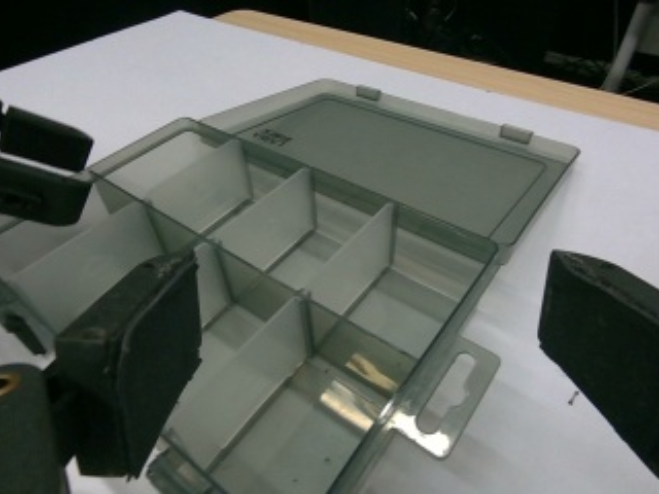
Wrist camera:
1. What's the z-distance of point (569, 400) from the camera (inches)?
The image puts point (569, 400) at a depth of 6.8 inches.
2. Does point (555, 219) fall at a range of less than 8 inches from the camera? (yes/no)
No
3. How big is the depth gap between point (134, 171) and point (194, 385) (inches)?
The offset in depth of point (134, 171) relative to point (194, 385) is 2.6 inches.
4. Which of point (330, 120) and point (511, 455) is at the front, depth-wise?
Looking at point (330, 120) and point (511, 455), what sits nearer the lens is point (511, 455).
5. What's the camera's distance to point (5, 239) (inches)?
The camera depth at point (5, 239) is 8.1 inches.
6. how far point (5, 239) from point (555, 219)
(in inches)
The direct distance between point (5, 239) and point (555, 219) works out to 10.9 inches.
